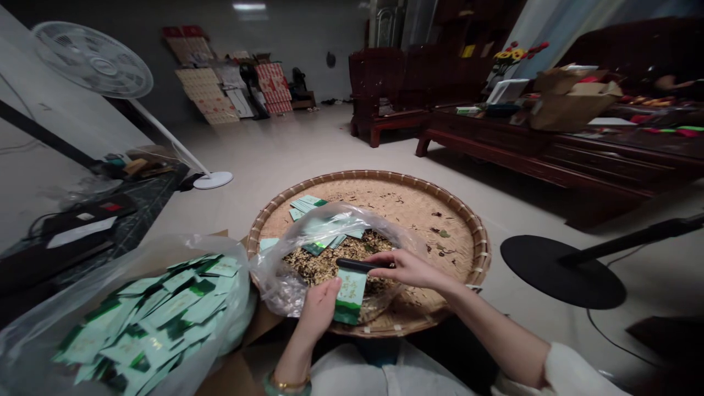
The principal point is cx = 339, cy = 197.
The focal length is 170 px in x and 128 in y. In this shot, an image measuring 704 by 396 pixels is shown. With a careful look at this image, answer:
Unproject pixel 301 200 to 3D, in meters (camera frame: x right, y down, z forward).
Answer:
(-0.160, 0.014, 0.718)

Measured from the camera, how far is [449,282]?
25.4 cm

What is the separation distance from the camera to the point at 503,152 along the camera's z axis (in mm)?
1152

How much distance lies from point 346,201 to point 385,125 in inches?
61.51

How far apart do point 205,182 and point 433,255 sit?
6.774 ft

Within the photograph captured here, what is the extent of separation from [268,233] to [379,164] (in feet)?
4.994

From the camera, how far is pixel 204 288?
1.414 feet

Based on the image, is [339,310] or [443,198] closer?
[339,310]

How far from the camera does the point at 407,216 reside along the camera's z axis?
0.592 metres

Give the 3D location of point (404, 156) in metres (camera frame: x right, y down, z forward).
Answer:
(0.696, -0.592, 1.855)

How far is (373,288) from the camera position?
384 mm

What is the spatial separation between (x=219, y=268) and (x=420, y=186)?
2.458 feet

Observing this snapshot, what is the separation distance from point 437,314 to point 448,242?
0.821ft

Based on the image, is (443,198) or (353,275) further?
(443,198)

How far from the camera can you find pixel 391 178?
732mm

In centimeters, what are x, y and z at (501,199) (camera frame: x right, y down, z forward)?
(129.9, 1.5, 137.7)

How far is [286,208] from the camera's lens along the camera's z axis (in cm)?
70.9

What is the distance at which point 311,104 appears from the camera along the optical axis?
4.370 metres

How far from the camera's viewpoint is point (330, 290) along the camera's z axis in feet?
0.971

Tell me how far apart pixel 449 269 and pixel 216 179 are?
197.3cm
